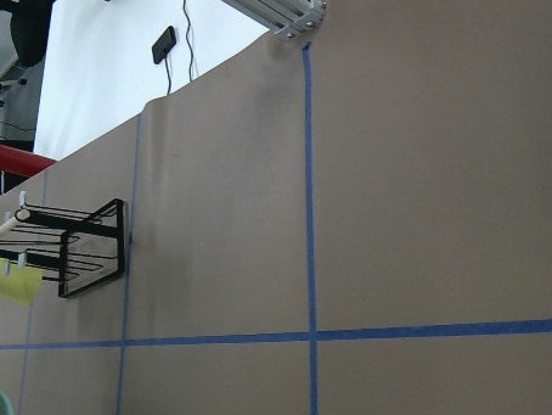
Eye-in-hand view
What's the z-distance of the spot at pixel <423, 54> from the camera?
577 millimetres
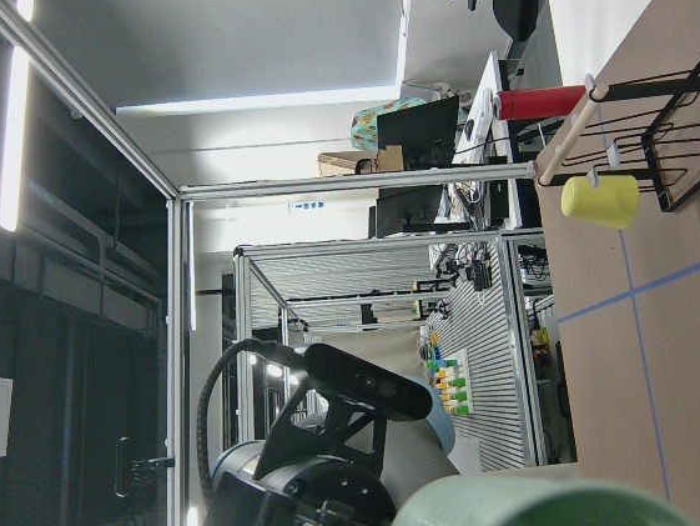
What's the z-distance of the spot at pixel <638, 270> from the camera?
967 millimetres
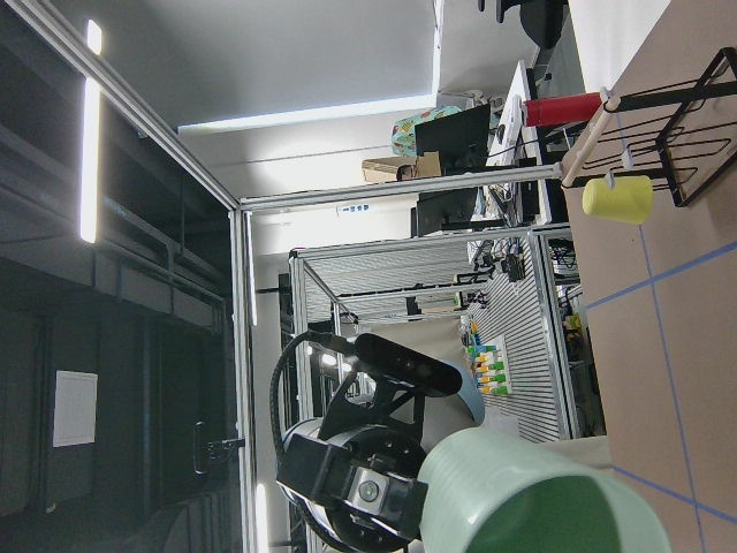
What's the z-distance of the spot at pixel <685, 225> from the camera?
862 millimetres
